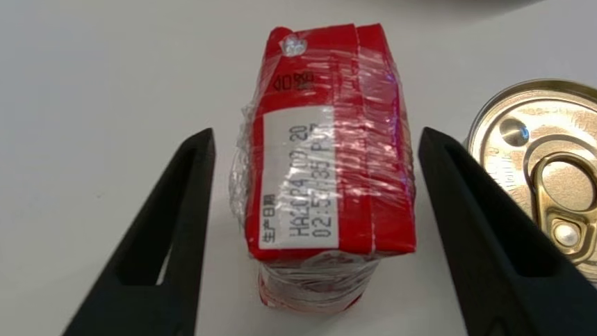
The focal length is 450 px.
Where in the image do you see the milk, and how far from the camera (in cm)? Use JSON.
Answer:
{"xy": [327, 174], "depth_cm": 7.8}

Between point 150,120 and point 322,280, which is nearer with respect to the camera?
point 322,280

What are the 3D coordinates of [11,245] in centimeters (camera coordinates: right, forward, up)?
(-10.1, 15.5, -2.7)

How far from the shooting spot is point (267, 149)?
80 millimetres

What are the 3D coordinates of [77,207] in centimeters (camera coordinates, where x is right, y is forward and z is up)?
(-8.1, 16.2, -1.4)

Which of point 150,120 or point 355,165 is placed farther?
point 150,120

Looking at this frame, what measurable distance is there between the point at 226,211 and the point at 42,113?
0.085 m

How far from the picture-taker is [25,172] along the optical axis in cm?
16.6

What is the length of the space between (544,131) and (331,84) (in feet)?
0.315

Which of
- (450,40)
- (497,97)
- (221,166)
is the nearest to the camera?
(497,97)

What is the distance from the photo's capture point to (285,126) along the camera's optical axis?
0.081m

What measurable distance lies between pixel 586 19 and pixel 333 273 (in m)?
0.198

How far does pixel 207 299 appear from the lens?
152mm

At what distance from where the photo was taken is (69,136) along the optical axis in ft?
0.566

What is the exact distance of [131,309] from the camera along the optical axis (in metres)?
0.076

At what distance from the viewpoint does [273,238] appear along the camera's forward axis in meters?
0.074

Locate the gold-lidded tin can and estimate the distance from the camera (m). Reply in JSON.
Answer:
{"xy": [577, 178], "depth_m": 0.141}

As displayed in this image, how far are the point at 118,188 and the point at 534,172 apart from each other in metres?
0.143

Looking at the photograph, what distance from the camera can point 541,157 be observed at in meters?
0.143
